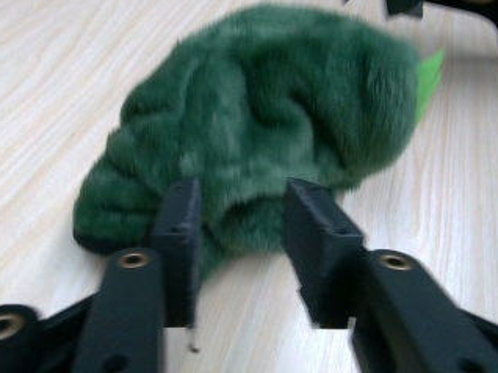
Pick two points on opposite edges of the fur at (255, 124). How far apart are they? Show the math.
Real size: about 16.0 cm
Endpoints: (92, 251), (378, 30)
Size in the image = sqrt((378 - 92)^2 + (251 - 30)^2) = 361 px
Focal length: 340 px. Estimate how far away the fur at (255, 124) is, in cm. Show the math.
Depth = focal length * real size / size in the image = 340 * 16.0 / 361 = 15.1 cm
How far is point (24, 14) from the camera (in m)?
0.310
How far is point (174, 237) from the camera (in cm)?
7.4
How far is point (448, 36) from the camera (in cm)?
32.8
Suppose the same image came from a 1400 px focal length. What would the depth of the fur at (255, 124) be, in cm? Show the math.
Depth = focal length * real size / size in the image = 1400 * 16.0 / 361 = 62.0 cm
